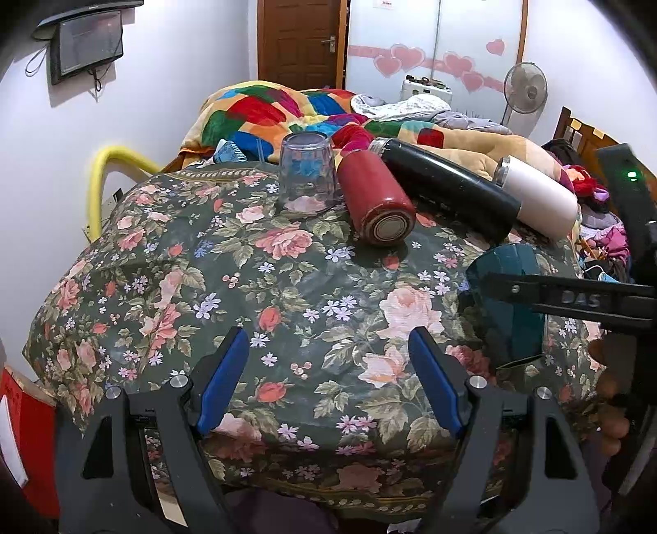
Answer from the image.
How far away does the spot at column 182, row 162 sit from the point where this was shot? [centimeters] 67.3 cm.
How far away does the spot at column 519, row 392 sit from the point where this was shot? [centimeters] 15.0 cm.
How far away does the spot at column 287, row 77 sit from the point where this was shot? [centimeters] 210.7 cm.
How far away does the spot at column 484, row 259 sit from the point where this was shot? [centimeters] 17.5 cm.
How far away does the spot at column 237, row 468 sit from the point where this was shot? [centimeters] 17.9 cm.
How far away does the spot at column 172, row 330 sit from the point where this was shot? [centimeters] 18.6 cm.
